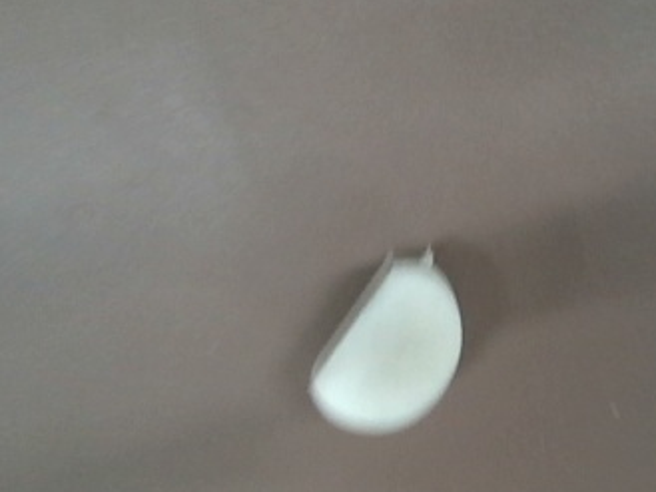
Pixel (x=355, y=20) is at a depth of 28 cm.
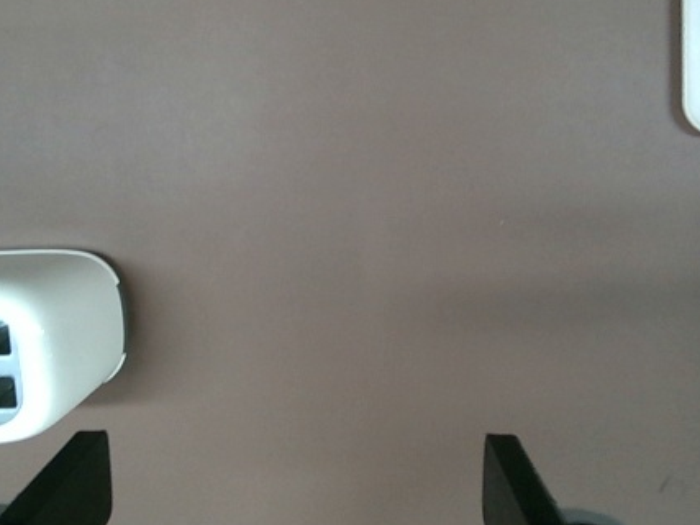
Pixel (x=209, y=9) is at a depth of 58 cm.
